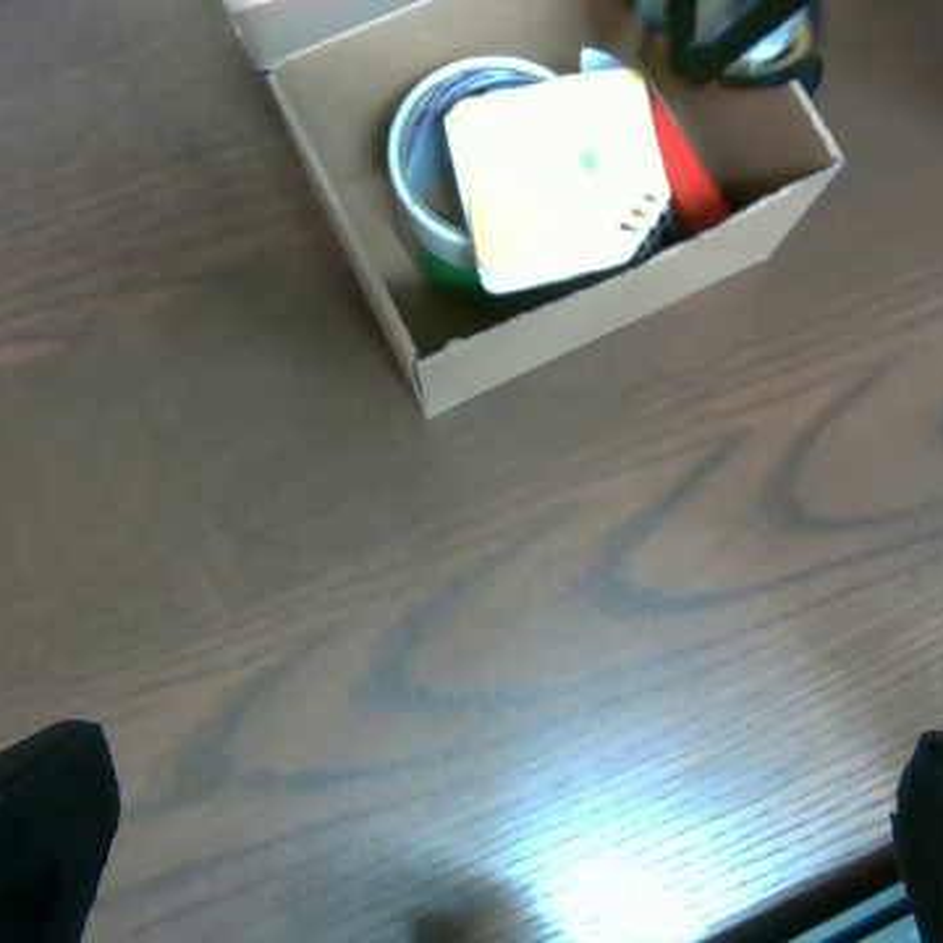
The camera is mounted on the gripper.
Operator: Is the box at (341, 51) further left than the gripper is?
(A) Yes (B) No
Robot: A
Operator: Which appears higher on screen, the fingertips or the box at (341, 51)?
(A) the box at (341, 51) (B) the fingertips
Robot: A
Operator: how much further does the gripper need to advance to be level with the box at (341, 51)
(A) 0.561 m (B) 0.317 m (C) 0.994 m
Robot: B
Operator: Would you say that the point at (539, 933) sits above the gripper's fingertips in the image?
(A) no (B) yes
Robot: A
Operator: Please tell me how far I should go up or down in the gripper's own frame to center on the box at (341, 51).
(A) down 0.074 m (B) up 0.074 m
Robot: B
